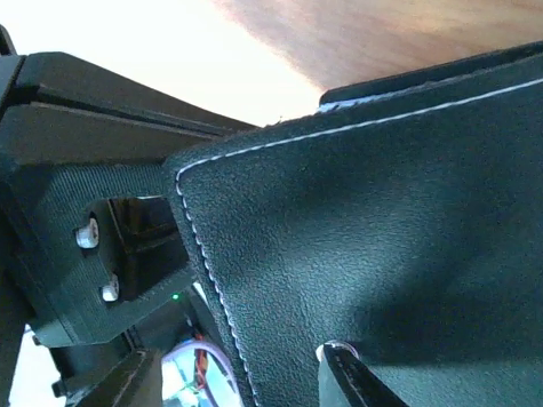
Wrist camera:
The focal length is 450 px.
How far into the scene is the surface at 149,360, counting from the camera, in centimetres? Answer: The camera is 8.2 cm from the surface at 149,360.
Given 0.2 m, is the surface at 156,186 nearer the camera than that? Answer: yep
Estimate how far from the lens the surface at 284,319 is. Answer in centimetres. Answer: About 9.7 cm.
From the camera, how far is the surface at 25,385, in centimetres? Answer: About 35.2 cm.
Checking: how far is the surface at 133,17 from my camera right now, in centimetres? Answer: The camera is 28.1 cm from the surface at 133,17.
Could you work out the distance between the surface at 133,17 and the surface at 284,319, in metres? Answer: My estimate is 0.249 m.
